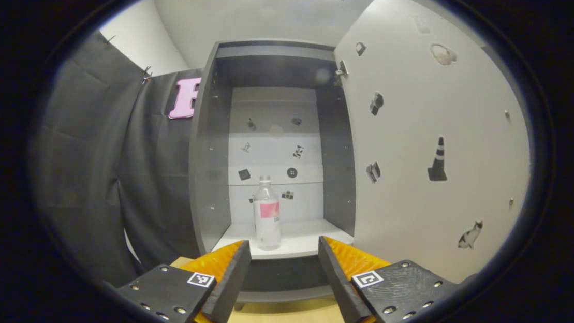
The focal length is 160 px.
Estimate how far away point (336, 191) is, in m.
0.508
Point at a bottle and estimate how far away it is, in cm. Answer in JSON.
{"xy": [265, 202], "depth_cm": 36.1}
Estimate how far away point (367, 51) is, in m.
0.247
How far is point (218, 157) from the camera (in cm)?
49.4
